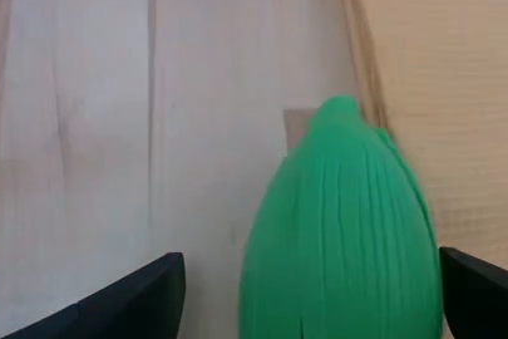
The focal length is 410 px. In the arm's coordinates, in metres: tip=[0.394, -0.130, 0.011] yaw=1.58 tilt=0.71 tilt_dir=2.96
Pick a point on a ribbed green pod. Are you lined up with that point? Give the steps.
Ribbed green pod: at (340, 298)
Where the gripper would land if lowered straight down: (308, 268)
Gap right in the image ≈ 0.000 m
Gap up in the image ≈ -0.011 m
Image right, in the arm's axes = (cos(yaw), sin(yaw)) = (cos(1.58), sin(1.58)) = (-0.009, 1.000)
Image up, in the arm's axes = (-sin(yaw), cos(yaw)) = (-1.000, -0.009)
Move = gap right × image right + gap up × image up = 0.000 × (-0.009, 1.000) + (-0.011) × (-1.000, -0.009) = (0.011, 0.000) m
Target = tip + move = (0.394, -0.130) + (0.011, 0.000) = (0.405, -0.130) m
Length of the move = √(0.011² + 0.000²) = 0.011 m
Lined up (within 0.02 m)? 0.011 < 0.02, so yes
